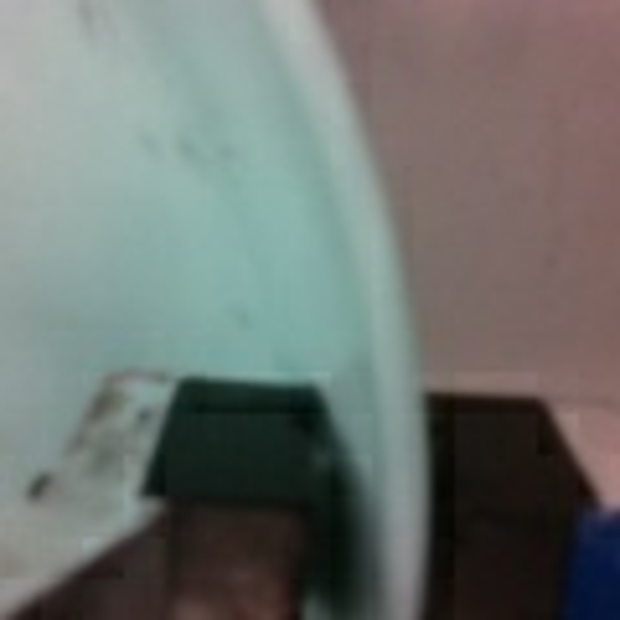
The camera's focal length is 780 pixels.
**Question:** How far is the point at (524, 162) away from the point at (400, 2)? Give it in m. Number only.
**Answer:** 0.02

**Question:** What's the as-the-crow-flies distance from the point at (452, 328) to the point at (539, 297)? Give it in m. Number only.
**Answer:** 0.01

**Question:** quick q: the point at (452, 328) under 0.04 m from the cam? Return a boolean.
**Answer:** false

